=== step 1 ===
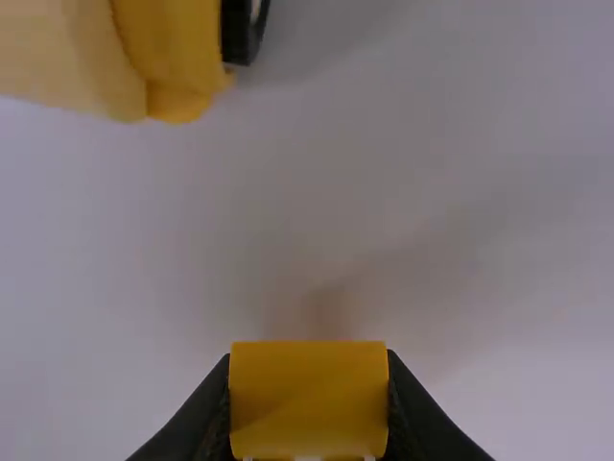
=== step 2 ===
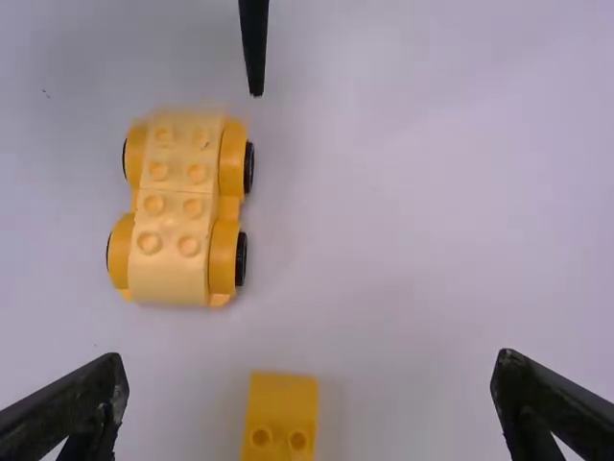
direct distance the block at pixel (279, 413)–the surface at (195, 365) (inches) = 2.0
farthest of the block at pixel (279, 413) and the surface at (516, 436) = block at pixel (279, 413)
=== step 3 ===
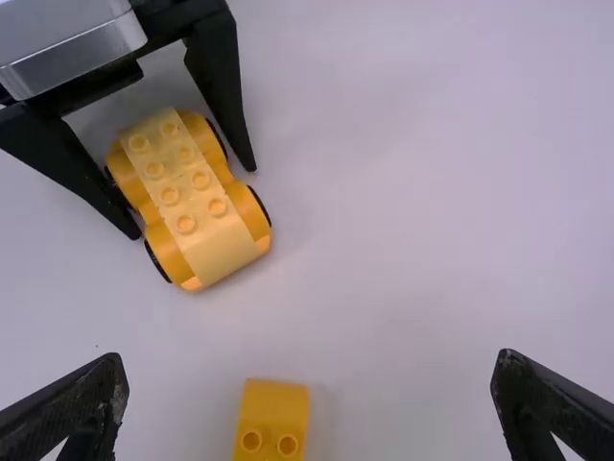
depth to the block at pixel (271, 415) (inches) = 6.6
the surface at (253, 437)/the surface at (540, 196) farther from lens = surface at (540, 196)
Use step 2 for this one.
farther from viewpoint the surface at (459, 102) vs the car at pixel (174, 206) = surface at (459, 102)
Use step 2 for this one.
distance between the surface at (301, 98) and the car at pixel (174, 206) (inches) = 4.2
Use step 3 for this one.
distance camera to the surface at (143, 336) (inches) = 7.6
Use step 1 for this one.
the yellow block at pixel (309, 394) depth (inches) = 2.8
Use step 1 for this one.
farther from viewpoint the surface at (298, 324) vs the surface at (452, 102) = surface at (298, 324)
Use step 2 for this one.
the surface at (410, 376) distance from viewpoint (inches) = 7.6
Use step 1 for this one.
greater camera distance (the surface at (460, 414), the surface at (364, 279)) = surface at (460, 414)
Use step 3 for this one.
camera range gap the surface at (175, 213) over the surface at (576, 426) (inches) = 4.3
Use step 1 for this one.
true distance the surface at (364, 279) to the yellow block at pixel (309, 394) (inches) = 1.6
